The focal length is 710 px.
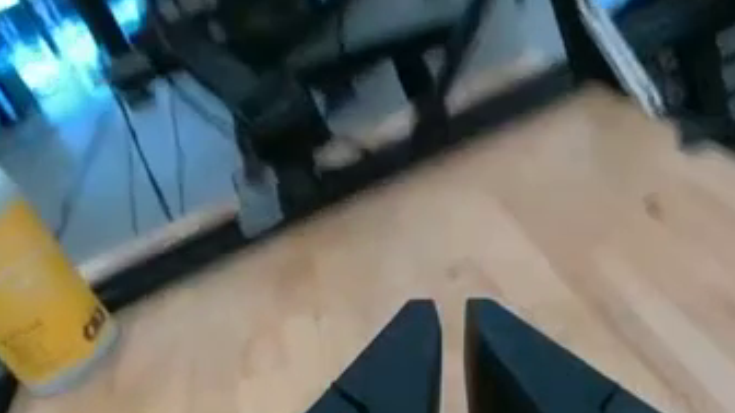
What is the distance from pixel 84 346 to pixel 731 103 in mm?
788

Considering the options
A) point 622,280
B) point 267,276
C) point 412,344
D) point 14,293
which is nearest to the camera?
point 412,344

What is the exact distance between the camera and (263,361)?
0.621 meters

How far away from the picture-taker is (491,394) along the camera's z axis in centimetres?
8.8

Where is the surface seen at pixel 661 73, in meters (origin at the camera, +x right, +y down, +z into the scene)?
(0.346, -0.157, 0.822)

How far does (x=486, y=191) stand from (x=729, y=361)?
1.056 feet

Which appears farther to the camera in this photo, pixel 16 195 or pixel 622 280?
pixel 16 195

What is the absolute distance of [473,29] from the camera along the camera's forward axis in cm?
77.2

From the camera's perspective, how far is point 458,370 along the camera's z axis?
1.689ft

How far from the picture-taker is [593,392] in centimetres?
7.4

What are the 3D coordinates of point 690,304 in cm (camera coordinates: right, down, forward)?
(21.9, 6.7, 47.7)

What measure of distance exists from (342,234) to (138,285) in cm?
24.9

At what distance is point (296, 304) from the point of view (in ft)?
2.211

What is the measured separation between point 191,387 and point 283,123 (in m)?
0.296

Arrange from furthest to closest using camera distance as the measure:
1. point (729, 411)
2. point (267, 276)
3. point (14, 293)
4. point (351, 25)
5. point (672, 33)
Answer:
point (351, 25), point (672, 33), point (267, 276), point (14, 293), point (729, 411)

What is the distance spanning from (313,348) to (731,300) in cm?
32.6

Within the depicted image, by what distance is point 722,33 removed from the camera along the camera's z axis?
2.660 ft

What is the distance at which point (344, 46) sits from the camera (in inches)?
43.90

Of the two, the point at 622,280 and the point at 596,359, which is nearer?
the point at 596,359

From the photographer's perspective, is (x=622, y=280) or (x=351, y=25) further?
(x=351, y=25)

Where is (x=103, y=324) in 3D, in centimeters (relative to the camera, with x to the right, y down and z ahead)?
(-27.3, 12.3, 73.9)

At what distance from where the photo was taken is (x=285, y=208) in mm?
822

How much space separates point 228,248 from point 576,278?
0.418 meters
